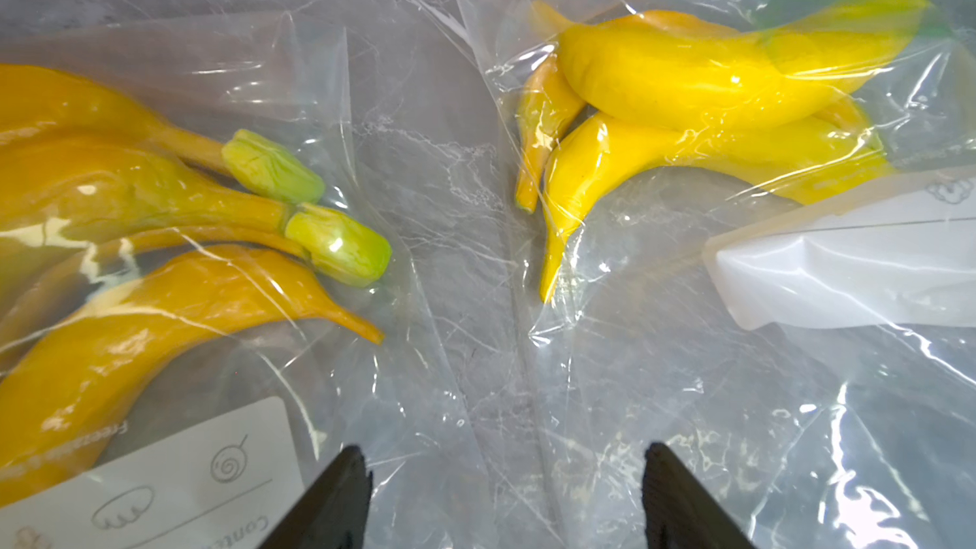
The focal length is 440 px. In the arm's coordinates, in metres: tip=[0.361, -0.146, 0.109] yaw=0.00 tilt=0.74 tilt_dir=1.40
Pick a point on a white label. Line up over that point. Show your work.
White label: at (136, 538)
Spot straight below the gripper: (475, 406)
Offset right in the image ≈ -0.094 m
Offset up in the image ≈ -0.023 m
Image right, in the arm's axes = (cos(yaw), sin(yaw)) = (cos(0.00), sin(0.00)) = (1.000, 0.000)
Image up, in the arm's axes = (-sin(yaw), cos(yaw)) = (0.000, 1.000)
Move = offset right × image right + offset up × image up = -0.094 × (1.000, 0.000) + (-0.023) × (0.000, 1.000) = (-0.094, -0.023) m
Goal = tip + move = (0.361, -0.146) + (-0.094, -0.023) = (0.267, -0.169) m
Distance to move = √((-0.094)² + (-0.023)²) = 0.097 m
Already lined up (within 0.02 m)? 0.097 ≥ 0.02, so no
